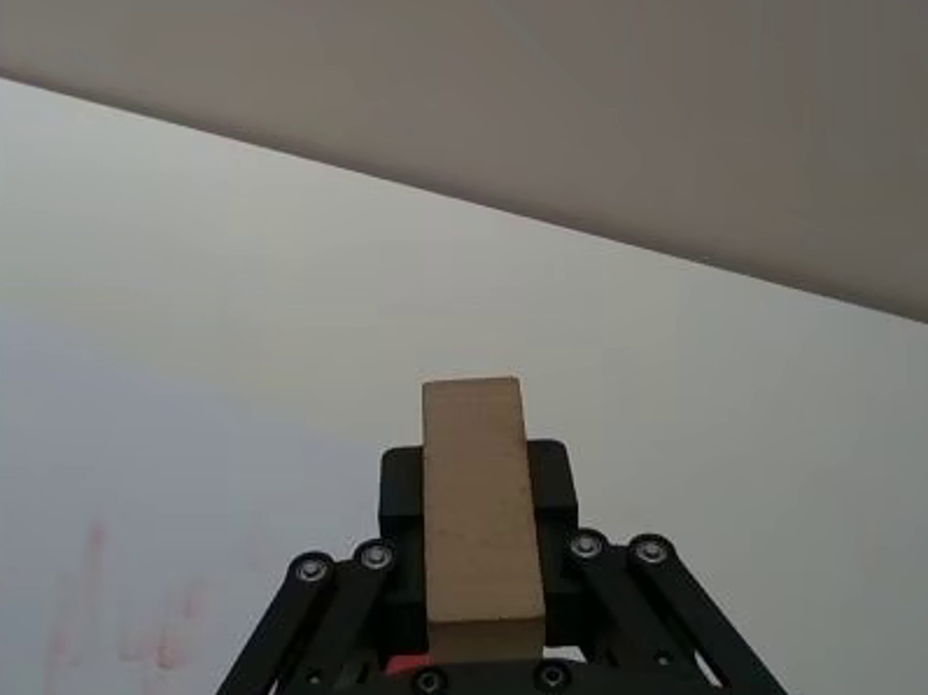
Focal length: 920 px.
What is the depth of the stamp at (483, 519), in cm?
14.8
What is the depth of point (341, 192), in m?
0.475
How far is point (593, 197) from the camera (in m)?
0.460
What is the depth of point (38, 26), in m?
0.534
